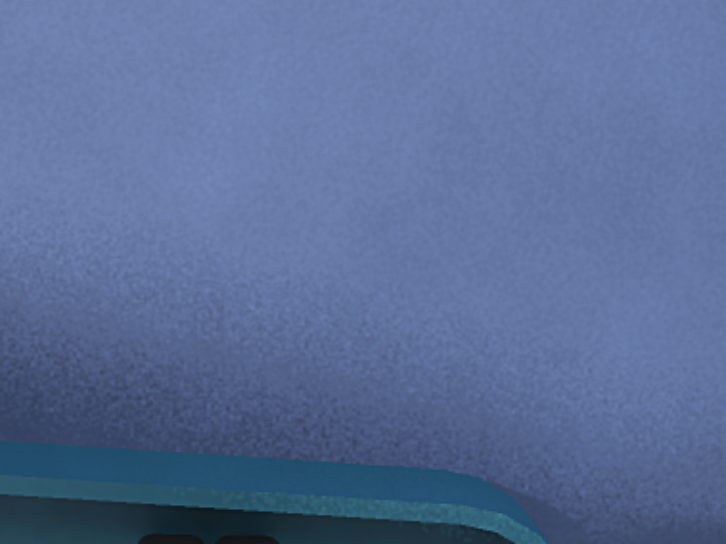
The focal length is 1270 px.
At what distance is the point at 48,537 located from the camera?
154 millimetres

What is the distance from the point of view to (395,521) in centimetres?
15.7

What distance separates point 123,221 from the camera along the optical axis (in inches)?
6.05

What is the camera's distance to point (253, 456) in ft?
0.518
